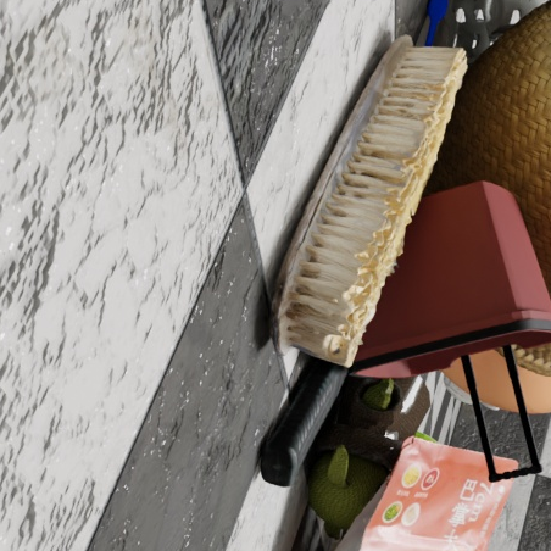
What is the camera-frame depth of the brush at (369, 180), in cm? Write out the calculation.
Opposite edges: (426, 46), (302, 354)
Actual size across the view ~ 21.4 cm
Apparent size = sqrt((426 - 302)**2 + (354 - 46)**2) = 332 px
Focal length ~ 1120 px
Depth = focal length * actual size / apparent size = 1120 * 21.4 / 332 = 72.2 cm
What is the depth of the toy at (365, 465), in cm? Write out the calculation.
Opposite edges: (422, 378), (323, 529)
Actual size across the view ~ 15.3 cm
Apparent size = sqrt((422 - 323)**2 + (529 - 378)**2) = 181 px
Depth = focal length * actual size / apparent size = 1120 * 15.3 / 181 = 94.7 cm
